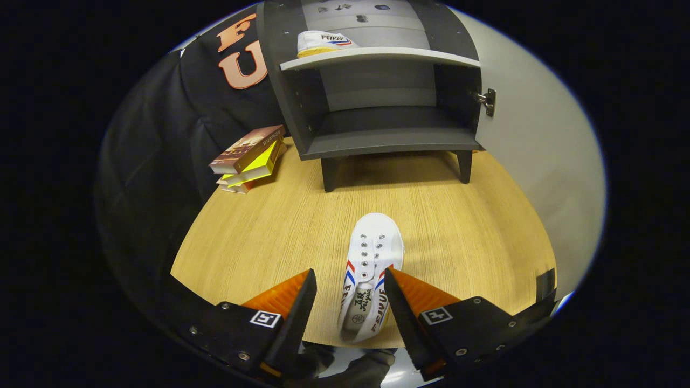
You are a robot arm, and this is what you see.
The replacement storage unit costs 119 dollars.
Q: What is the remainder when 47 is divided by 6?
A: The remainder is 5.
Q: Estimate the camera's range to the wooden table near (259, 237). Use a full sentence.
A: The distance from the camera to the wooden table near (259, 237) comes out to 34 centimeters.
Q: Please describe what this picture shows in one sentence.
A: A fisheye view shows a gripper with two fingers around a white shoe on a wooden surface, with a small dark cabinet and a stack of books behind it.
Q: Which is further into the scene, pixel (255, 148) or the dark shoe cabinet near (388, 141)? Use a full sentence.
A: Between pixel (255, 148) and the dark shoe cabinet near (388, 141), the more distant from the lens is pixel (255, 148).
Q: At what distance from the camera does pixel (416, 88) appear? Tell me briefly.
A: Along the camera's viewing axis, pixel (416, 88) is 40 centimeters out.
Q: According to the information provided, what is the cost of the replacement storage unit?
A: The replacement storage unit costs 119 dollars.
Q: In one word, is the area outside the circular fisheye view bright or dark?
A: Dark
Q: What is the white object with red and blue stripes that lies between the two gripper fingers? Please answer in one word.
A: Shoe
